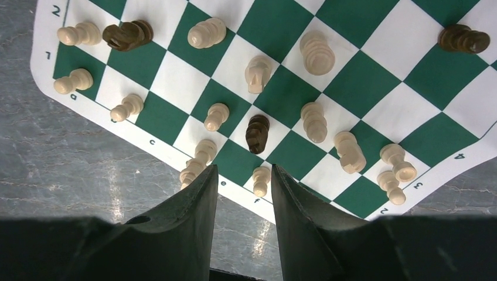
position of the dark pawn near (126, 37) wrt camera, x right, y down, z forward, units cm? (-7.4, -6.3, 15.3)
